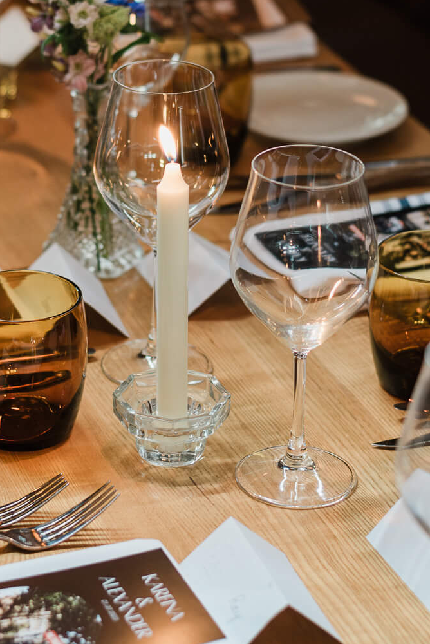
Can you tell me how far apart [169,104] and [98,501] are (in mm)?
289

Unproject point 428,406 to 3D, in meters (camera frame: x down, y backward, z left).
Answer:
(0.04, -0.82, -0.11)

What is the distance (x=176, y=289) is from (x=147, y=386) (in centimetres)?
16

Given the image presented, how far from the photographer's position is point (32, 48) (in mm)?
1709

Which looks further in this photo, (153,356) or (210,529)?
(153,356)

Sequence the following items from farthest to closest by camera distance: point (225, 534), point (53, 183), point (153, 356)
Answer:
point (53, 183) → point (153, 356) → point (225, 534)

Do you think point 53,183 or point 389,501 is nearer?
point 389,501

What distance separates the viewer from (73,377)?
3.58 feet

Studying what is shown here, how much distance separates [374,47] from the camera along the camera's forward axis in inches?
94.0

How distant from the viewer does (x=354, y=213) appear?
1.02m

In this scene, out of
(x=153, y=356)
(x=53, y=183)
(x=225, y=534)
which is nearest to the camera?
(x=225, y=534)

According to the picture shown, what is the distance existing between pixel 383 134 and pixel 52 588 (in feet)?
2.58

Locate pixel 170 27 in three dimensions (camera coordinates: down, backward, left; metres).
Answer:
(-0.26, -1.45, 0.04)

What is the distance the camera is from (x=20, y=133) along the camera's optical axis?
1580 mm

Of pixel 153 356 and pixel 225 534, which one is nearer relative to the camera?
pixel 225 534

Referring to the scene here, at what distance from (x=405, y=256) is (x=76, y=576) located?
383mm

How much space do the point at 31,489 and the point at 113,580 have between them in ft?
0.41

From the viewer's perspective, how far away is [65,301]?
1.14 metres

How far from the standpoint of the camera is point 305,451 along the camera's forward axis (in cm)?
110

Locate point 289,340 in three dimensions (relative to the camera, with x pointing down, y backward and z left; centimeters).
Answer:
(1, -107, -5)

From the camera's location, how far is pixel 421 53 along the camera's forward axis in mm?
2376

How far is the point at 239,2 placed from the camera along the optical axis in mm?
1799

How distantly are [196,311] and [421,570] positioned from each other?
0.37 m
